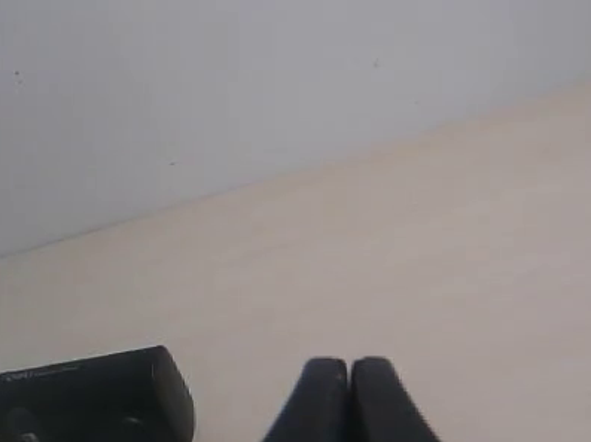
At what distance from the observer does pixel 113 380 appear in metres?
0.389

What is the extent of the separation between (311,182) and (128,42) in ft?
0.652

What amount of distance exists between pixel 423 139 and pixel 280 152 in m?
0.135

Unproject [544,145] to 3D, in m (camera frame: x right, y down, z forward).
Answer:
(0.209, -0.064, 0.604)

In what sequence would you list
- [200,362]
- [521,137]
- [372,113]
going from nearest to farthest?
[200,362]
[521,137]
[372,113]

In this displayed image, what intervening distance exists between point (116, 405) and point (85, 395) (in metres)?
0.018

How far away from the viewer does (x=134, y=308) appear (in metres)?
0.574

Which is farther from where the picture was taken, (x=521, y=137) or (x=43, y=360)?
(x=521, y=137)

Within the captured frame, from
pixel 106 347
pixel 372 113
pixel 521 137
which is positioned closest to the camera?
pixel 106 347

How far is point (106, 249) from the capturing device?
2.228 ft

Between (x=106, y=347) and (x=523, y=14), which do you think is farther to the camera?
(x=523, y=14)

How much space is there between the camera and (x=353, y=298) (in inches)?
19.55

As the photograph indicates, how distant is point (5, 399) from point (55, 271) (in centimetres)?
28.4

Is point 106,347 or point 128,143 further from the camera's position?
point 128,143

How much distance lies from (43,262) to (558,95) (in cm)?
50.3

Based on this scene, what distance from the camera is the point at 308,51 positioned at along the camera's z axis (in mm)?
645

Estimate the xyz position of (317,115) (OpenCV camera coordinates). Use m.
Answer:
(0.021, -0.098, 0.676)

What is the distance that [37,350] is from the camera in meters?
0.564

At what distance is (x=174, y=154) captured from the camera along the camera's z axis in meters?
0.689

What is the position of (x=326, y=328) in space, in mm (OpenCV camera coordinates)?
(20, 70, 476)

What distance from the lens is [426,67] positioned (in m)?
0.659

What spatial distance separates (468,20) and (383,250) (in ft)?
0.790

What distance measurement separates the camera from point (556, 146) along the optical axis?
59.6 cm
